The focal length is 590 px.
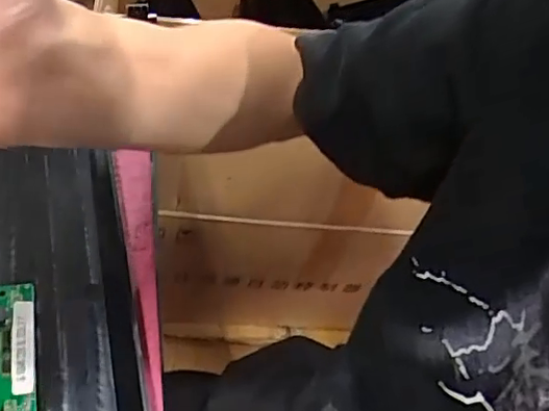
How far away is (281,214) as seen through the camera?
715 millimetres

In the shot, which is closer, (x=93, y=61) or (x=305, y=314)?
(x=93, y=61)

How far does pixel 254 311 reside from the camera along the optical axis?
0.89m

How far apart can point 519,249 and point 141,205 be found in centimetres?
20.4

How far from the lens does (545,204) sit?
0.31 m

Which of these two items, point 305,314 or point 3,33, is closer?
point 3,33

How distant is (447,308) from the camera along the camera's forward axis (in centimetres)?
37.7

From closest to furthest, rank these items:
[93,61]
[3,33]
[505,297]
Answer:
[3,33] → [93,61] → [505,297]

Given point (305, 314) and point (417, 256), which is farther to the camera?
point (305, 314)

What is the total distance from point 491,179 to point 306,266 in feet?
1.66

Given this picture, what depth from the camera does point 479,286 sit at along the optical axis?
357 millimetres

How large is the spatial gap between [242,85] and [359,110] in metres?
0.07

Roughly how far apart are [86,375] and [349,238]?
1.690ft

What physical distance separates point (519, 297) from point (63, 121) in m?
0.26

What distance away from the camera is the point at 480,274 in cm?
35.4

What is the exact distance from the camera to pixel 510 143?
12.00 inches

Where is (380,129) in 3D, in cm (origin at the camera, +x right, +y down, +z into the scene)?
(5.5, -4.2, 34.0)

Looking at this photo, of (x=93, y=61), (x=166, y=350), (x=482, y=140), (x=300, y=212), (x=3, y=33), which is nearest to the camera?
(x=3, y=33)

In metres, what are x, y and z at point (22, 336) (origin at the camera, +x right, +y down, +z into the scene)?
(-0.125, 0.066, 0.279)

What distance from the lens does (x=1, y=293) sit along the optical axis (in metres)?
0.29

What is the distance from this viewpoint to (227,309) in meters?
0.88

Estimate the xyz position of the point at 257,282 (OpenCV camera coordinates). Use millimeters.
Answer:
(-28, 106, 834)

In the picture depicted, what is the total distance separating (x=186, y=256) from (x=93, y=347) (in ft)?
1.58
